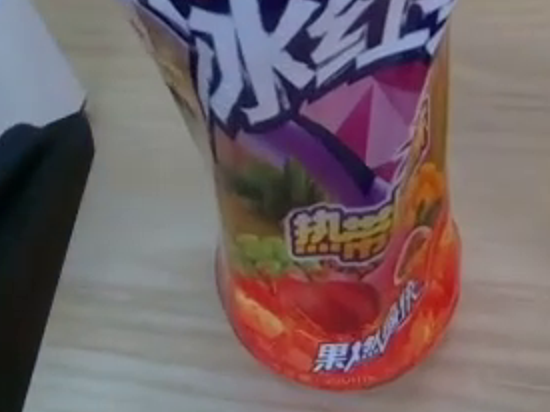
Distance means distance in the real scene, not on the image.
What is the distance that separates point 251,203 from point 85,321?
105 millimetres

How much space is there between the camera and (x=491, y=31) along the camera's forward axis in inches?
9.47

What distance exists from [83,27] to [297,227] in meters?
0.205

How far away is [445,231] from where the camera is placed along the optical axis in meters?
0.145

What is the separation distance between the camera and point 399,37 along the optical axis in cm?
8.2

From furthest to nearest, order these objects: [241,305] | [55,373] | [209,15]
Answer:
[55,373]
[241,305]
[209,15]

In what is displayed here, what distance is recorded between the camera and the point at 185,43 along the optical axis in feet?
0.270

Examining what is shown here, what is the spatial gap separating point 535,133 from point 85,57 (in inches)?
7.04

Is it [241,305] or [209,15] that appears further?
[241,305]

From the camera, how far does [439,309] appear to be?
154 millimetres

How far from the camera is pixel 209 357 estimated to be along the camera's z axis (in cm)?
18.1

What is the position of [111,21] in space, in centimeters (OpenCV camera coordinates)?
(-7.1, -8.1, 28.2)

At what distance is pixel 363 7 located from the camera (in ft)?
0.247

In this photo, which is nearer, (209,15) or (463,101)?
(209,15)

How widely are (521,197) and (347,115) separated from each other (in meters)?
0.123

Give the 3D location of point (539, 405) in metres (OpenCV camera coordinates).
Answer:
(0.064, 0.048, 0.160)

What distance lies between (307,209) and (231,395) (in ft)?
0.265

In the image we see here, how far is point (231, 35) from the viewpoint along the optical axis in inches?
3.06

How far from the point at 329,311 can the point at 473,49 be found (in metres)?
0.143

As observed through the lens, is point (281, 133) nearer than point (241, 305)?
Yes

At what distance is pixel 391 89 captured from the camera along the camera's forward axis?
0.293 feet

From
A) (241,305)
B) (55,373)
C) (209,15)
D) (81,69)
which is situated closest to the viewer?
(209,15)

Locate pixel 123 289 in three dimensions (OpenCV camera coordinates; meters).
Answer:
(-0.045, 0.025, 0.200)
